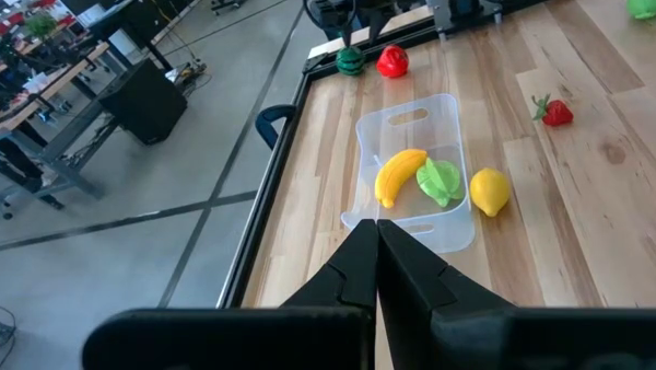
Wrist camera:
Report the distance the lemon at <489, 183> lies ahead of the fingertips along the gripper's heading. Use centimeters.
roughly 27.4 cm
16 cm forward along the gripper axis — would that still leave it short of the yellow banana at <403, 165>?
yes
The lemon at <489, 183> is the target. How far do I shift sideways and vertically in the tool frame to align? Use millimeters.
right 146 mm / down 88 mm
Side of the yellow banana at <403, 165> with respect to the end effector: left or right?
right
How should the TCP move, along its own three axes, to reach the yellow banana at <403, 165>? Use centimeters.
right 6.0 cm / down 9.1 cm / forward 34.6 cm
